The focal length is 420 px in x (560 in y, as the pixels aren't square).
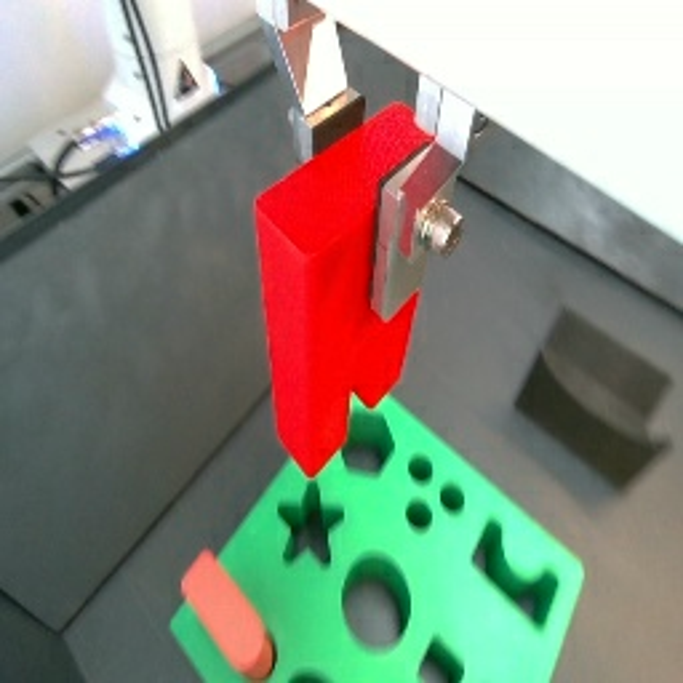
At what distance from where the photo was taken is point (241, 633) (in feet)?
0.852

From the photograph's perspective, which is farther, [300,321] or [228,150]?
[228,150]

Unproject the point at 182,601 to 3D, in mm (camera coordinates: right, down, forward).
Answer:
(-132, 169, 363)

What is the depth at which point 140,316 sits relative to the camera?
383 millimetres

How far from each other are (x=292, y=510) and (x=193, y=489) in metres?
0.114

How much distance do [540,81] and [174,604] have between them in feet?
1.296

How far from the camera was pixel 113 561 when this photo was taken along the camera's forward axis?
0.370 metres

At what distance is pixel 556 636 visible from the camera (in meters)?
0.305

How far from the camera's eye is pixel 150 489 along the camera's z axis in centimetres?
38.7

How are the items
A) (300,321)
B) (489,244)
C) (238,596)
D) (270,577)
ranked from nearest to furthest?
(300,321) < (238,596) < (270,577) < (489,244)

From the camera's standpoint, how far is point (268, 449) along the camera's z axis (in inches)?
16.96

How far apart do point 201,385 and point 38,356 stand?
136mm

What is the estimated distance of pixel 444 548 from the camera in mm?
335

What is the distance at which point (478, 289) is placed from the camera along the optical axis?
536mm

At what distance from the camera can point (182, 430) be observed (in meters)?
0.405

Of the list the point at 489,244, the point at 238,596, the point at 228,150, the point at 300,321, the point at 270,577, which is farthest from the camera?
the point at 489,244

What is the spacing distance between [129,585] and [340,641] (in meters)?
0.197

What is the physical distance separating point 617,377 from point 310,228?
46.2 centimetres

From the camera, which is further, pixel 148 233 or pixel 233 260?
pixel 233 260

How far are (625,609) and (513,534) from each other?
0.121 metres

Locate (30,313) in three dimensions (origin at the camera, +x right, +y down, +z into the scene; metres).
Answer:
(-0.244, -0.019, 0.334)

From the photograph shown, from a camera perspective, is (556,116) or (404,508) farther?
(404,508)

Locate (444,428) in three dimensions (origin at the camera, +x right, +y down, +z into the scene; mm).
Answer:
(117, 67, 442)
